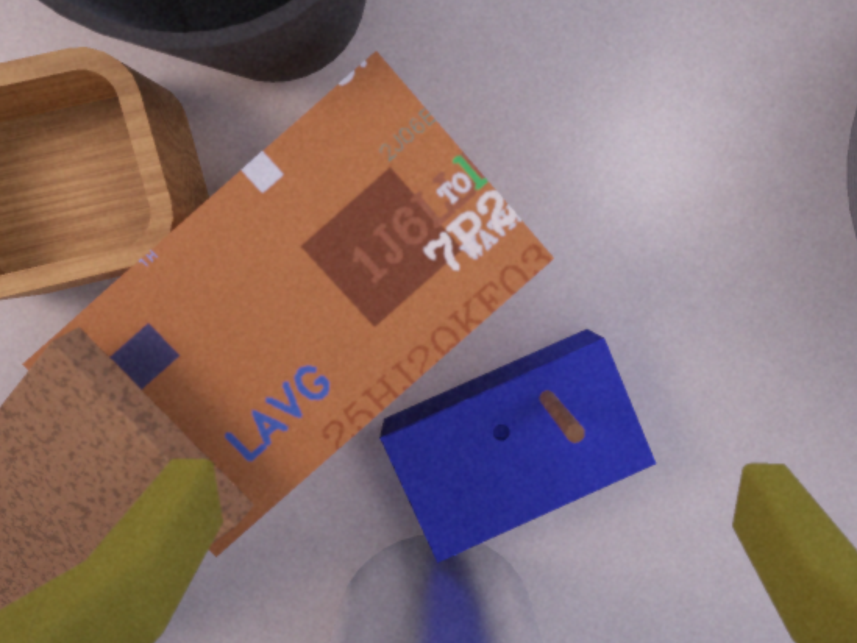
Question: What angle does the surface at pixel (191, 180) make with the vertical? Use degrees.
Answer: 0

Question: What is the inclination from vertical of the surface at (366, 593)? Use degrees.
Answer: 0

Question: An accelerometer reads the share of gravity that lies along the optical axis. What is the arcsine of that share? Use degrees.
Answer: 83

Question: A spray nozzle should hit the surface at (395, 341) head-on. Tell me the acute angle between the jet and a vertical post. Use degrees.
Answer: 0

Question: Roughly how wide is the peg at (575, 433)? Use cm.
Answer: 0.5

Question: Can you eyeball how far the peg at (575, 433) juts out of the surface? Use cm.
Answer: 3.7

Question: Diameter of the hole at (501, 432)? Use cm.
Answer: 0.5

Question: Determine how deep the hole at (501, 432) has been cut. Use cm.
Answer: 0.4

